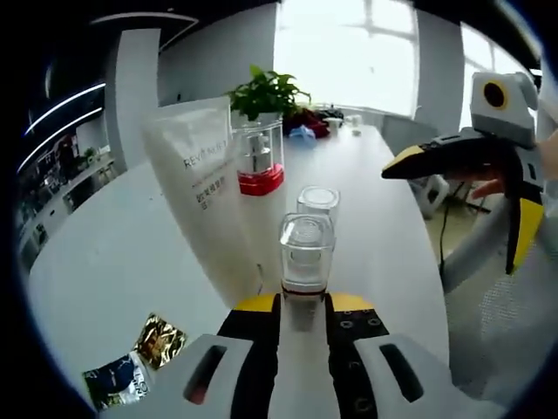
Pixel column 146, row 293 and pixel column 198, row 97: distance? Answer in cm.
289.5 cm
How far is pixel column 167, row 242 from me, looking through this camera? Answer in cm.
24.8 cm
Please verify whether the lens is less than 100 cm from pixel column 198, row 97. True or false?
false
